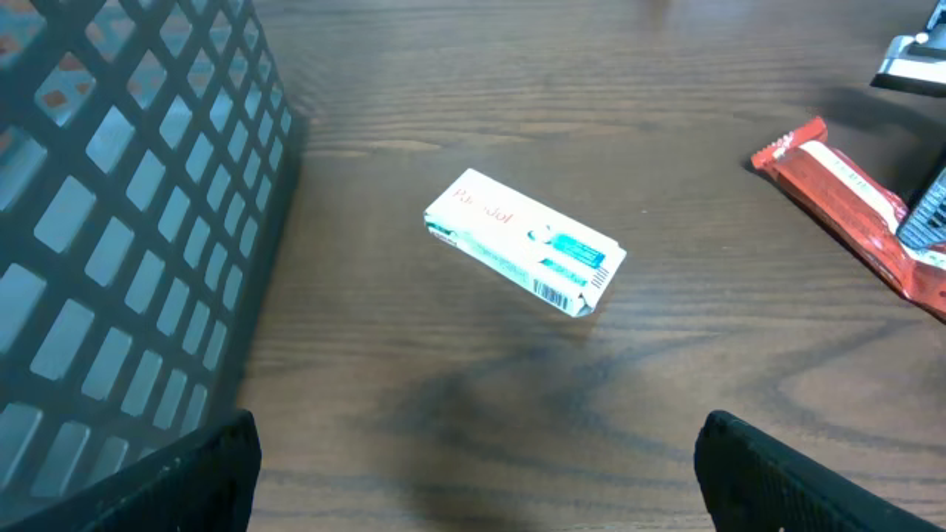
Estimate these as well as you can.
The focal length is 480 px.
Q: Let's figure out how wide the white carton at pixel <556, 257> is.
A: About 5.4cm across.
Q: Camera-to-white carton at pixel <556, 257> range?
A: 30.0cm, roughly.
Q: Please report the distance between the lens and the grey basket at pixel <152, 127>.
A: 20.3cm from the camera.
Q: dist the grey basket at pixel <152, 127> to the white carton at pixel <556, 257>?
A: It's about 21.8cm.
